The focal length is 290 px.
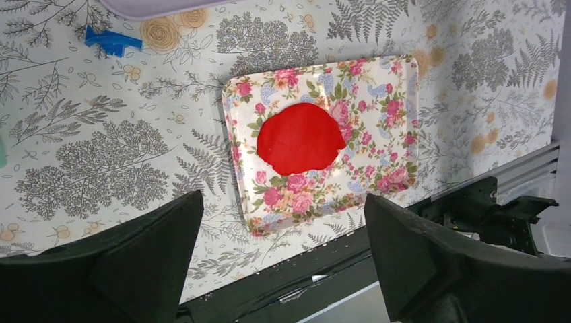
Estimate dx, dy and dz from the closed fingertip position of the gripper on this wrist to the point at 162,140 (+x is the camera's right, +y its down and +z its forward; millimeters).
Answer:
(-142, -46, 187)

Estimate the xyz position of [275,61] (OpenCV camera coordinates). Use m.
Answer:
(-0.014, -0.130, 0.364)

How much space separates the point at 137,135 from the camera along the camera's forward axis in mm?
324

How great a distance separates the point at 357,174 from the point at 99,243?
0.402 m

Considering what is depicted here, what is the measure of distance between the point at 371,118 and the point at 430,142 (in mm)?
140

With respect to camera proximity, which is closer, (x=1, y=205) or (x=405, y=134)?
(x=1, y=205)

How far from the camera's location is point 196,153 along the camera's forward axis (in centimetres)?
35.3

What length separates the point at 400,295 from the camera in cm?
10.2

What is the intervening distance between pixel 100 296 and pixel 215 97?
0.302 metres

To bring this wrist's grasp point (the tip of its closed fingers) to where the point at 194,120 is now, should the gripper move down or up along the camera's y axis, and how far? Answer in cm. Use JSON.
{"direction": "up", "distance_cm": 7.2}

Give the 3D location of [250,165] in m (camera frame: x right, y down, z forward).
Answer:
(-0.048, 0.001, 0.380)

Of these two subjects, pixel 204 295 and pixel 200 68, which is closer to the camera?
pixel 200 68

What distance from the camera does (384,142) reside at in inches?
17.91

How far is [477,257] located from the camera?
0.226ft

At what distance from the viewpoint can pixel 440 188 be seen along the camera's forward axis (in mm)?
534

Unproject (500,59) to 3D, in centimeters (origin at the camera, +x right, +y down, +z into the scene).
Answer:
(38.4, -18.9, 51.5)

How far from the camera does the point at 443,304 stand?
0.247 ft

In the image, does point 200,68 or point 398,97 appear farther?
point 398,97

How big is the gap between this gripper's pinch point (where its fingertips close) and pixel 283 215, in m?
0.274

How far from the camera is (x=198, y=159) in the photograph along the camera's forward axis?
35.6cm

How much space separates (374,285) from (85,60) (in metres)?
0.540

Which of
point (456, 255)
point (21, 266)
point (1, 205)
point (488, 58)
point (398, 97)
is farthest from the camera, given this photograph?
point (488, 58)

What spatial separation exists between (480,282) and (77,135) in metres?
0.362

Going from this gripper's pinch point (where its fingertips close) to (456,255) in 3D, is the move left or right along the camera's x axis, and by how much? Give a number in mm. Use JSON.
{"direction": "right", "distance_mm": 45}

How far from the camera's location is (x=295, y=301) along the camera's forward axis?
1.519 feet

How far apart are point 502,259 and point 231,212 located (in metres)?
0.348

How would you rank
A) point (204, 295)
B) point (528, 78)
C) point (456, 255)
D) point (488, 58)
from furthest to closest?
point (528, 78) → point (488, 58) → point (204, 295) → point (456, 255)
